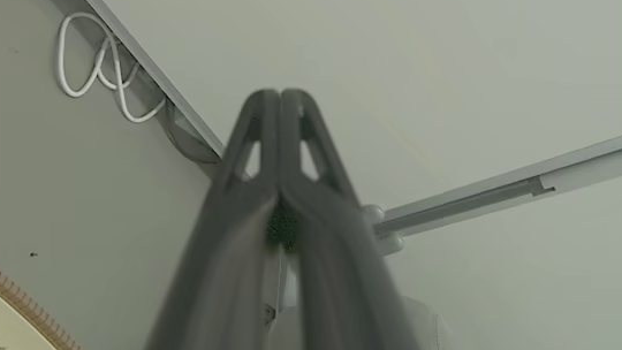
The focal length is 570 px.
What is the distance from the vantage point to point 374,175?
3.020 ft

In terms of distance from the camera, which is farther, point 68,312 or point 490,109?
point 490,109

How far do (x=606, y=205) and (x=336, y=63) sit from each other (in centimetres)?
49.3

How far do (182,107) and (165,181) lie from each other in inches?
4.56

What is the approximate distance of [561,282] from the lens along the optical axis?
3.466ft

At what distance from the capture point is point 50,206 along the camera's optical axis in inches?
26.37

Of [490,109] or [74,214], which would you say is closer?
[74,214]

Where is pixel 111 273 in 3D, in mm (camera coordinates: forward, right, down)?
(726, -248, 120)

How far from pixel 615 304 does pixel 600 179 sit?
321 millimetres

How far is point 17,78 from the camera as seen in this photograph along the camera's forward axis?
2.202ft

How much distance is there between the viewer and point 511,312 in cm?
112.9

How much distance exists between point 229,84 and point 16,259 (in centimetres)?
35.8

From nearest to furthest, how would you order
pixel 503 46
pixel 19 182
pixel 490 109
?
pixel 19 182 < pixel 503 46 < pixel 490 109

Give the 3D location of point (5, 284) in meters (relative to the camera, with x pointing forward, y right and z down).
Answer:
(0.421, -0.222, 0.079)

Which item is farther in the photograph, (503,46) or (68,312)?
(503,46)

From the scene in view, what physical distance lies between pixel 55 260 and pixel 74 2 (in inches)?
15.01

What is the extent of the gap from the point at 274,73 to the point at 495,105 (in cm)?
31.9

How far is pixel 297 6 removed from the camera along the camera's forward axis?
2.357 feet

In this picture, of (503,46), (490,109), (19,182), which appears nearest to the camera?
(19,182)

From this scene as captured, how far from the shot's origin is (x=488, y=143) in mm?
856

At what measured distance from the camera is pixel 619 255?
99.4cm

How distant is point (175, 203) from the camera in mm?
882

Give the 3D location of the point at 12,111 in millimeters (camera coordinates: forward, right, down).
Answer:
(653, -354, -74)
